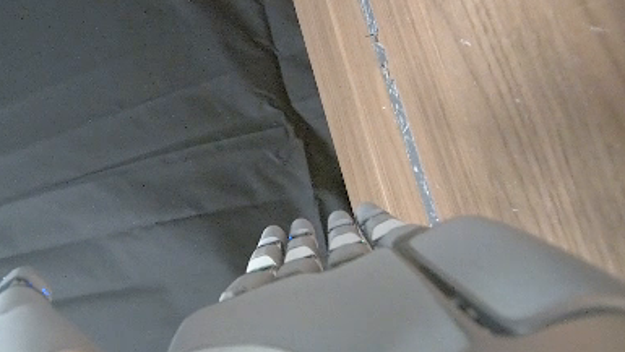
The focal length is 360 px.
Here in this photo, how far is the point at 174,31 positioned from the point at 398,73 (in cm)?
44.3

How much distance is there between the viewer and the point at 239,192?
1.816 feet

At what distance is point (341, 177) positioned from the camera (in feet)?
1.899

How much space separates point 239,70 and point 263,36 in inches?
2.58

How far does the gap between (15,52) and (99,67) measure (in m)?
0.171

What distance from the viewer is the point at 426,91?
10.38 inches

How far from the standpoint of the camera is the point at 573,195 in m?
0.172

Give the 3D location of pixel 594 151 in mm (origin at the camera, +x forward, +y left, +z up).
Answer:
(159, -98, 8)

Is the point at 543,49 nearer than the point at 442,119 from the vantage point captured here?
Yes

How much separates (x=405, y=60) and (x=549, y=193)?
13.3 cm

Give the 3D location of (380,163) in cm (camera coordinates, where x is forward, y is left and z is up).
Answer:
(39.0, -6.3, 1.1)

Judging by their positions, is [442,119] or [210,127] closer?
[442,119]

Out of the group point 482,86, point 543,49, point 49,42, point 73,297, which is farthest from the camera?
point 49,42

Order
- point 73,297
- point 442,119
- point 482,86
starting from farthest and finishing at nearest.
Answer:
point 73,297 > point 442,119 > point 482,86

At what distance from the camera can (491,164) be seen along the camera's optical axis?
0.715ft

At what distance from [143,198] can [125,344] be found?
21.2 cm

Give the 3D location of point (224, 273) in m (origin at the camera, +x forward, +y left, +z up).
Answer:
(0.530, 0.135, -0.136)

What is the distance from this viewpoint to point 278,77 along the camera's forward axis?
59.0cm

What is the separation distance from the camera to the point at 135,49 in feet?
1.891

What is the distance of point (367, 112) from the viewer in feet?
1.270

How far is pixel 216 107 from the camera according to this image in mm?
572

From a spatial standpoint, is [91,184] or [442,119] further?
[91,184]

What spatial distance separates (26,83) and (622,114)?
2.430 ft
